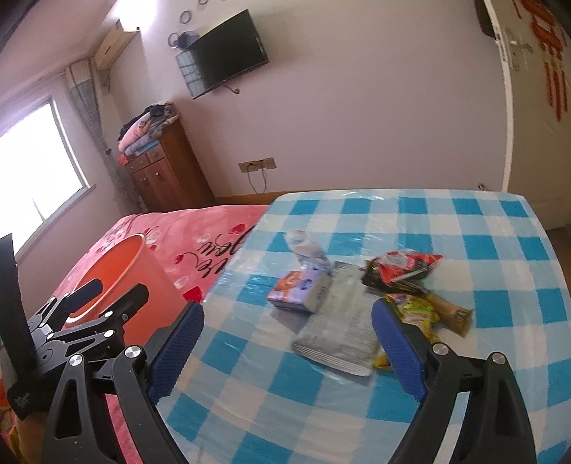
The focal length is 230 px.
(1) Which is at a greater distance from the camera, the red-black wrapper near (x=401, y=268) or the crumpled white bottle near (x=307, y=251)?
Solution: the crumpled white bottle
(2) Which is at a greater distance from the camera, the flat silver pouch near (x=341, y=330) or the small tissue pack near (x=298, y=290)?
Solution: the small tissue pack
(3) Which is at a greater distance from the camera, the blue checked tablecloth near (x=476, y=255) or the yellow snack bag near (x=416, y=315)?
Solution: the blue checked tablecloth
(4) Which is at a greater distance from the camera, the surface at (x=225, y=176) or the surface at (x=275, y=82)?
Solution: the surface at (x=225, y=176)
(5) Which is at a greater distance from the camera, the surface at (x=371, y=110) or the surface at (x=148, y=179)?
Solution: the surface at (x=148, y=179)
(6) distance camera the surface at (x=182, y=254)
Roughly is fine. Say it as you would aloud.
Solution: seventy-three centimetres
